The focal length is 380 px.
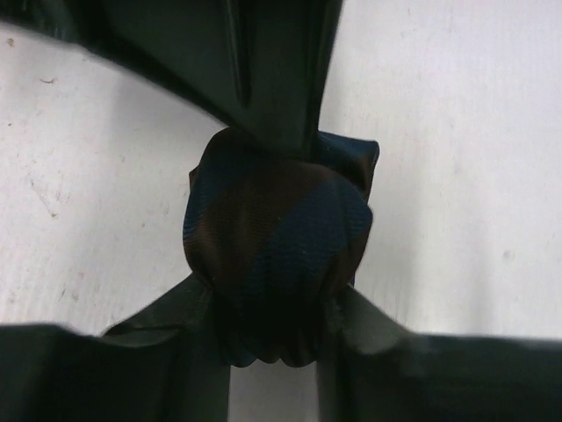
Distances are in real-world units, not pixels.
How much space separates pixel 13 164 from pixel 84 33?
0.366ft

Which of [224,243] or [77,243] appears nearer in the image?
[224,243]

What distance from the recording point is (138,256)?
0.16 metres

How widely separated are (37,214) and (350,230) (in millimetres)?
137

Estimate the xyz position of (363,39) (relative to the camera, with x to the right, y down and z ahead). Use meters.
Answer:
(0.041, -0.085, 0.188)

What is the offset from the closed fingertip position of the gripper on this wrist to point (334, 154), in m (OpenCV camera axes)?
(0.019, -0.037, -0.025)

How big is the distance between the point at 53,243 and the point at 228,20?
0.12 m

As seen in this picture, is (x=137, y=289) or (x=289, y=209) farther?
(x=137, y=289)

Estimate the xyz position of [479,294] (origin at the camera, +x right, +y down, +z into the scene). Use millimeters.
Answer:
(84, 35, 158)

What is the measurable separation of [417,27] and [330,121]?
0.07 metres

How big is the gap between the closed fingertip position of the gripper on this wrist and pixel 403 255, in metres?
0.06

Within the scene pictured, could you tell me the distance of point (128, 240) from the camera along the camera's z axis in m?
0.16

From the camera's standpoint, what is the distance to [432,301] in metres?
0.16

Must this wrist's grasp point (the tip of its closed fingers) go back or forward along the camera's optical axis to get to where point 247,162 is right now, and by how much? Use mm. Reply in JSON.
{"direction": "back", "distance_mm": 41}

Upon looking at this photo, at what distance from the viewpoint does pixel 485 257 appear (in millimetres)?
162

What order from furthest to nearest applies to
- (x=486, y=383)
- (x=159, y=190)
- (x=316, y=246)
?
(x=159, y=190)
(x=316, y=246)
(x=486, y=383)

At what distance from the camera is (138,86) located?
0.587ft

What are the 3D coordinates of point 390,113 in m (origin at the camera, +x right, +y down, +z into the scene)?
(0.052, -0.046, 0.178)

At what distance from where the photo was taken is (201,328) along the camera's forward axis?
0.242ft

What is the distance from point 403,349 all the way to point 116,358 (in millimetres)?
32

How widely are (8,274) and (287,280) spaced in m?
0.13

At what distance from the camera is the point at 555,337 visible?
15.4 cm

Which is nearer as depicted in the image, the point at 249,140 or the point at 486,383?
the point at 486,383

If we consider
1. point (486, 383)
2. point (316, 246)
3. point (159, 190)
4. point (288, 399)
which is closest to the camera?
point (486, 383)

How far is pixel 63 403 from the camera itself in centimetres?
3.5

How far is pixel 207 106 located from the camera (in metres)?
0.11

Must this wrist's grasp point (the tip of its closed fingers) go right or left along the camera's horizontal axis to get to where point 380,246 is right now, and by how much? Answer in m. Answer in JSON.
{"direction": "right", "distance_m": 0.044}
